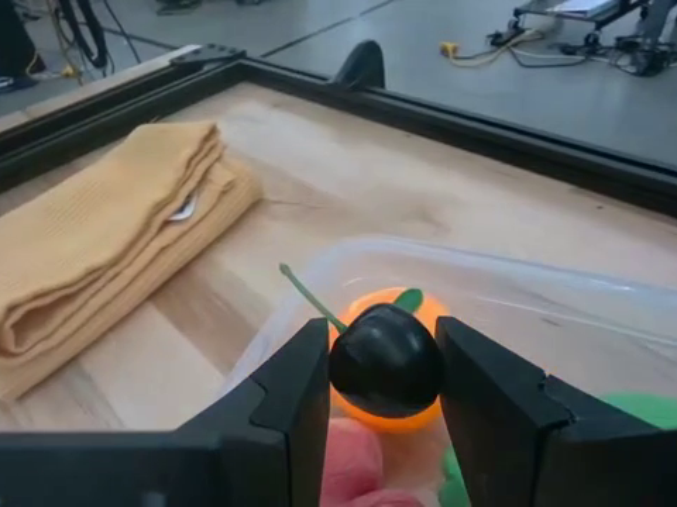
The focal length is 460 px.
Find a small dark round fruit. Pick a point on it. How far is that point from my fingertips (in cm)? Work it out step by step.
Where the fingertips would meet: at (382, 335), depth ≈ 10.9 cm
Small dark round fruit: at (385, 361), depth ≈ 9.3 cm
Forward = object depth - fingertip depth = 9.3 - 10.9 = -1.6 cm
Right of the fingertips ≈ -0.1 cm
Down from the fingertips ≈ 0.3 cm
Straight-line distance = √(forward² + right² + down²) = √((-1.6)² + (-0.1)² + 0.3²) = 1.6 cm
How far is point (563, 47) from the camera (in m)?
2.558
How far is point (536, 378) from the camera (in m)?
0.073
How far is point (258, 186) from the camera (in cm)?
30.3
